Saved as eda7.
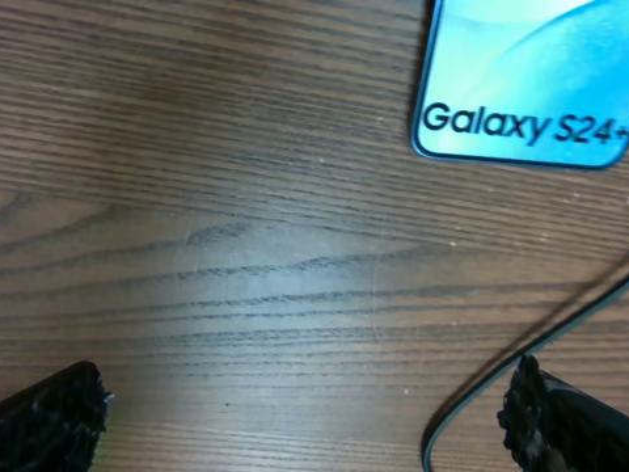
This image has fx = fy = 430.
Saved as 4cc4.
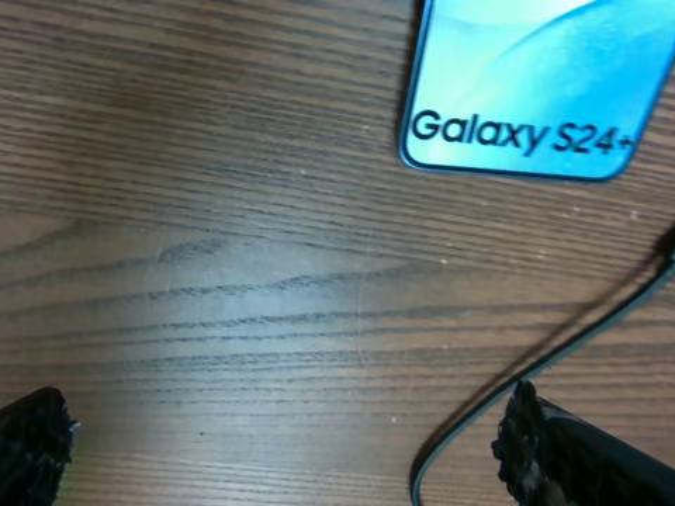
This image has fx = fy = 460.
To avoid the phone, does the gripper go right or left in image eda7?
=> left
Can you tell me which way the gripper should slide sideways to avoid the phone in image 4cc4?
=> left
